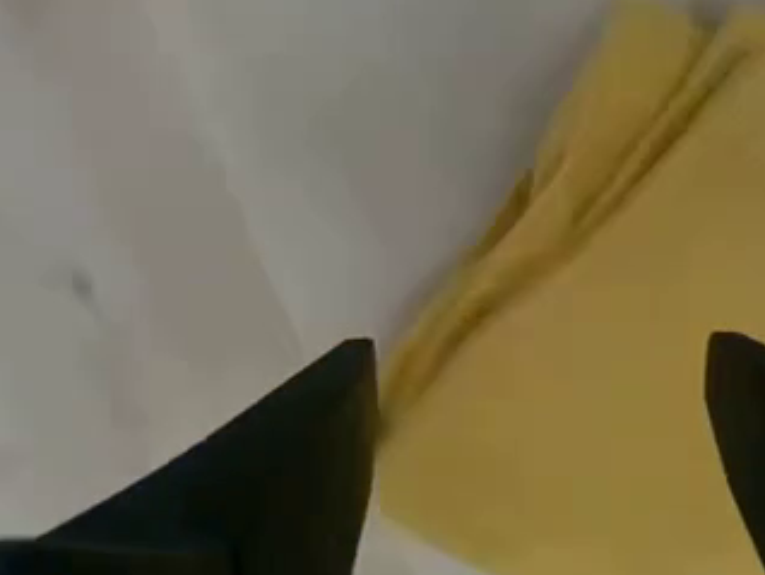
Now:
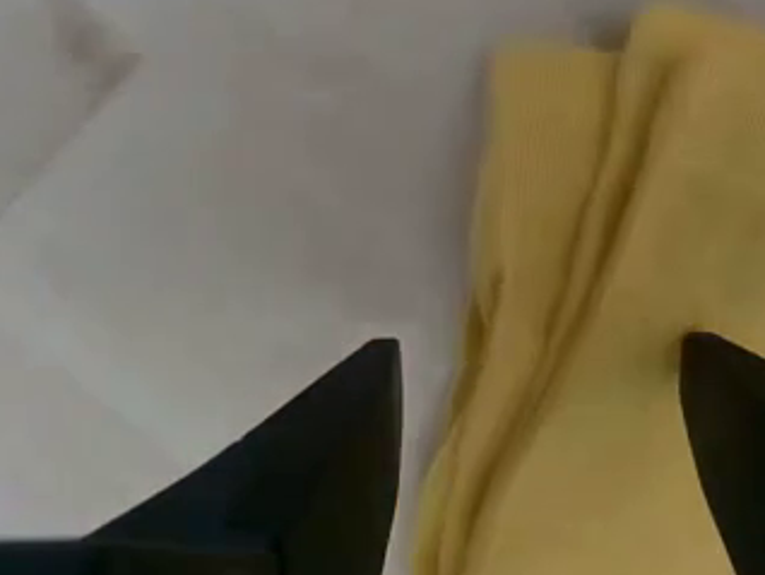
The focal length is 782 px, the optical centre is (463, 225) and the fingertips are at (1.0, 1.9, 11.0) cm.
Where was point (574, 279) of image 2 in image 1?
[617, 180]
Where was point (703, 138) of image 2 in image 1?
[741, 118]
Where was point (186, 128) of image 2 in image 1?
out of view
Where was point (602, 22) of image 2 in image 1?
[706, 6]
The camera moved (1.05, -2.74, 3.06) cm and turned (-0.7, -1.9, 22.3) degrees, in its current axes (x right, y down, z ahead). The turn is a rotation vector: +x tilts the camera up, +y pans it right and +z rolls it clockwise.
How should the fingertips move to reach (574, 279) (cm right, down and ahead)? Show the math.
Same point in image 1: (617, 180)
Lens distortion: small
Without the rotation = (617, 180) rotated by (0.7, 1.9, -22.3) degrees = (613, 110)
Disparity in y = 110 - 279 = -169 px
Pixels from centre = 110 - 225 = -115 px
Depth = (focal length * move down - pixels from centre * move ahead) / disparity = (782 * (-2.74) - (-115) * 3.06) / (-169) = (-2142.68 - (-351.9)) / (-169) = -1790.78 / (-169) = 10.6 cm
Right of the camera = (x - centre x) * depth / focal length = (574 - 463) * 10.6 / 782 = 1.5 cm
Down from the camera = (y - centre y) * depth / focal length = (279 - 225) * 10.6 / 782 = 0.7 cm
Offset = (right, down, depth) - fingertips = (1.5, 0.7, 10.6) - (1.0, 1.9, 11.0) = (0.5, -1.2, -0.4) cm
Would the fingertips close on that exact spot? maybe
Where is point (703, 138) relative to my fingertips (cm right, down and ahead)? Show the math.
Same point in image 1: (741, 118)
Lens distortion: small
Without the rotation = (741, 118) rotated by (0.7, 1.9, -22.3) degrees = (706, 3)
Disparity in y = 3 - 138 = -135 px
Pixels from centre = 3 - 225 = -222 px
Depth = (focal length * move down - pixels from centre * move ahead) / disparity = (782 * (-2.74) - (-222) * 3.06) / (-135) = (-2142.68 - (-679.32)) / (-135) = -1463.36 / (-135) = 10.8 cm
Right of the camera = (x - centre x) * depth / focal length = (703 - 463) * 10.8 / 782 = 3.3 cm
Down from the camera = (y - centre y) * depth / focal length = (138 - 225) * 10.8 / 782 = -1.2 cm
Offset = (right, down, depth) - fingertips = (3.3, -1.2, 10.8) - (1.0, 1.9, 11.0) = (2.3, -3.1, -0.2) cm
Would the fingertips close on that exact spot? no
